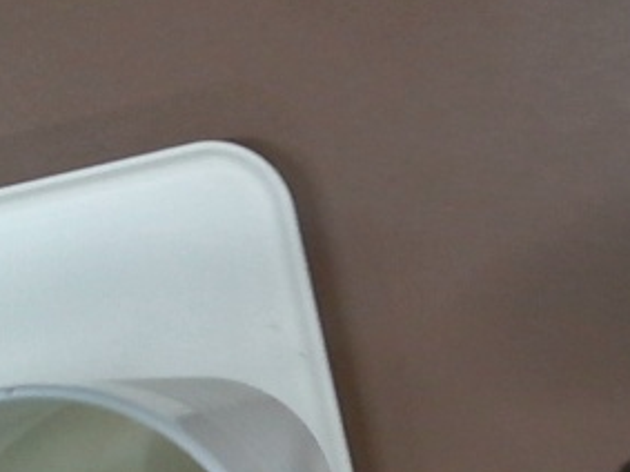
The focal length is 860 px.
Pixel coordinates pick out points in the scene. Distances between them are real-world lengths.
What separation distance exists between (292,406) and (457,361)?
0.230 feet

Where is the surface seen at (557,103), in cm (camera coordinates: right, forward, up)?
(9.7, 33.6, 5.3)

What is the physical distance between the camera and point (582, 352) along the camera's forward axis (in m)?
0.34

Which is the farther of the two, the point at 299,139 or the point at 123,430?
the point at 299,139

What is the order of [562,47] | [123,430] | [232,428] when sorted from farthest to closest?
[562,47] > [123,430] > [232,428]

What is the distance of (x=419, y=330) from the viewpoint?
0.35 metres

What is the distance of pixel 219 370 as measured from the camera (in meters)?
0.36

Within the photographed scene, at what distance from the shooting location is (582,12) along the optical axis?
33.2 centimetres

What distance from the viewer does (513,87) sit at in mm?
338

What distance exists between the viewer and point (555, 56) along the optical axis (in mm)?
335

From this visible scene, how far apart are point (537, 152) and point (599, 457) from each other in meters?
0.13

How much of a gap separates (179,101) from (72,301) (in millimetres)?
95

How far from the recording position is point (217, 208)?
356 millimetres

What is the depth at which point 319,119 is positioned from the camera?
35.0 centimetres

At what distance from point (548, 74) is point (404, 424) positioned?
0.15 m

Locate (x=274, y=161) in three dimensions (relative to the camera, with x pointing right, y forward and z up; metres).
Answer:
(-0.016, 0.354, 0.031)

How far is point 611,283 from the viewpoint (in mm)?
339

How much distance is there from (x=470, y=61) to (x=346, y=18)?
0.05 m

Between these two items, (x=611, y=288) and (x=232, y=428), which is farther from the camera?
(x=611, y=288)

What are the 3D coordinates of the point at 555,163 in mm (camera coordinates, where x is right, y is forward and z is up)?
(96, 338, 29)

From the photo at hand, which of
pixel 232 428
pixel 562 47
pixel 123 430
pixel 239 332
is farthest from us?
pixel 239 332

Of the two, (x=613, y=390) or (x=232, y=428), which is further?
(x=613, y=390)

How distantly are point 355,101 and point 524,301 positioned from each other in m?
0.11
